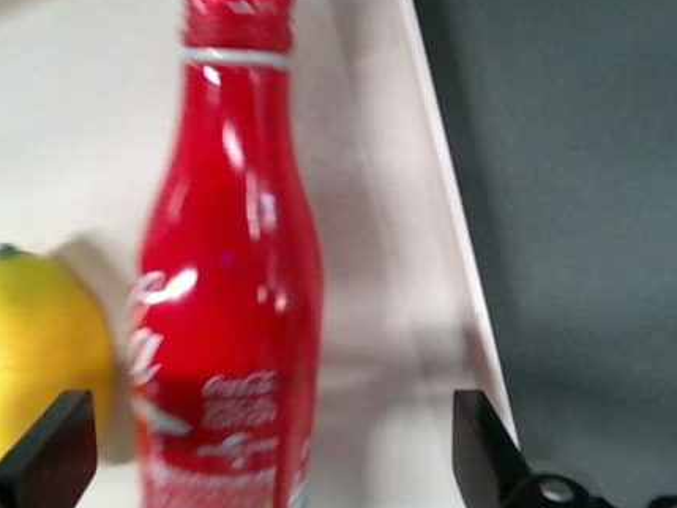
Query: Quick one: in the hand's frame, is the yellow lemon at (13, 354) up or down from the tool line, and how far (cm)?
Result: up by 0.6 cm
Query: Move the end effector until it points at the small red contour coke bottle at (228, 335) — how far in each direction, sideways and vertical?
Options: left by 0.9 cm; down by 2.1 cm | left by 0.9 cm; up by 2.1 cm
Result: left by 0.9 cm; up by 2.1 cm
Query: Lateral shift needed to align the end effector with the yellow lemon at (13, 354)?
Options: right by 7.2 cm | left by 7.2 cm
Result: left by 7.2 cm
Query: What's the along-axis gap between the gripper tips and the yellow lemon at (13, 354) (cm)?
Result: 1.5 cm
